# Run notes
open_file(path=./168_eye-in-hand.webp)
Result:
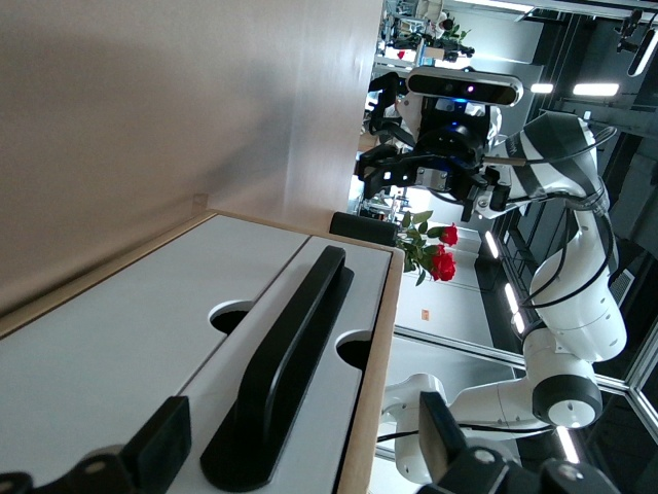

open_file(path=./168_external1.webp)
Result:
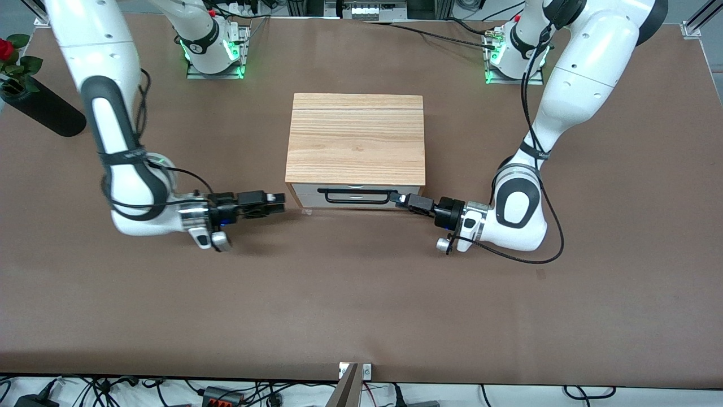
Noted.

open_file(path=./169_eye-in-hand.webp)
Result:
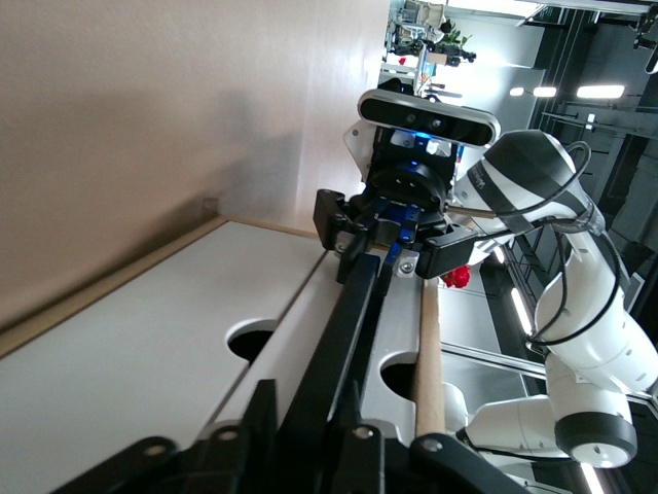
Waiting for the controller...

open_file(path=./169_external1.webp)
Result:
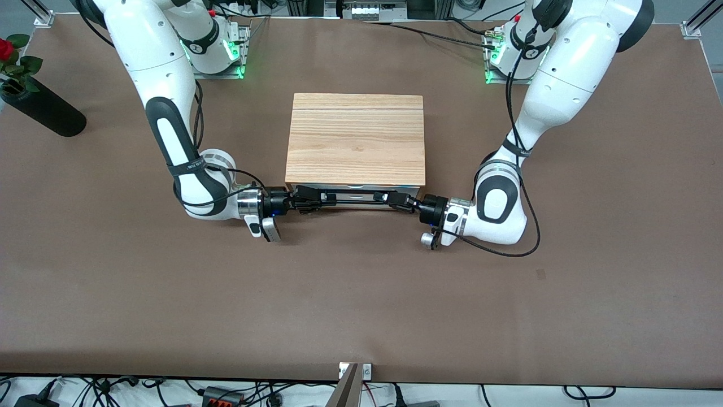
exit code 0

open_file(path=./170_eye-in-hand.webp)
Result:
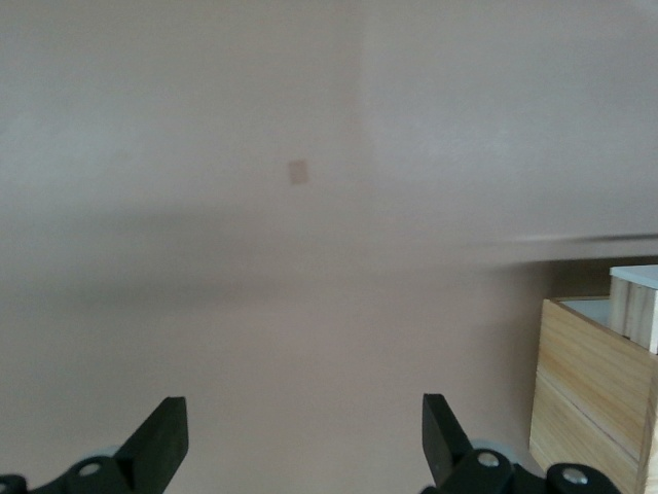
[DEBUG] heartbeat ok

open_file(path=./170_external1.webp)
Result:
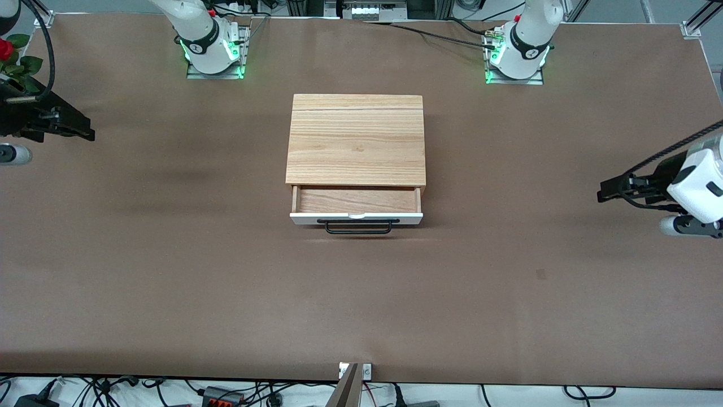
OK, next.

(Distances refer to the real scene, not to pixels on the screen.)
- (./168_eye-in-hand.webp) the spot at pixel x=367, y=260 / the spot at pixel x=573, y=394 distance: 0.45m
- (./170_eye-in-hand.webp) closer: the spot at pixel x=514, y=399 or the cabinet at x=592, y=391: the cabinet at x=592, y=391
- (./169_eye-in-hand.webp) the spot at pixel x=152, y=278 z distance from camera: 0.26m
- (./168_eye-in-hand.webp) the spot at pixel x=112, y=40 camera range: 0.24m
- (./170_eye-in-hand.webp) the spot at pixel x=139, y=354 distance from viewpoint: 0.57m
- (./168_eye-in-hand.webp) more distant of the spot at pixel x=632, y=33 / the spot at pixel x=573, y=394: the spot at pixel x=632, y=33
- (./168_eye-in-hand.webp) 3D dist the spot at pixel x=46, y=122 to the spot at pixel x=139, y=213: 0.10m
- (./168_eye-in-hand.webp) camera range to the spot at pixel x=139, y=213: 0.31m
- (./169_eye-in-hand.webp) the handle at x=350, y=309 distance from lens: 0.19m
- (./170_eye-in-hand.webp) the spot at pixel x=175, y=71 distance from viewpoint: 0.49m
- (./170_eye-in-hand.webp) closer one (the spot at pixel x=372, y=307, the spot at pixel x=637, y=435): the spot at pixel x=637, y=435
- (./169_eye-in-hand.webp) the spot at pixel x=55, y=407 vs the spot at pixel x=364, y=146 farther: the spot at pixel x=364, y=146
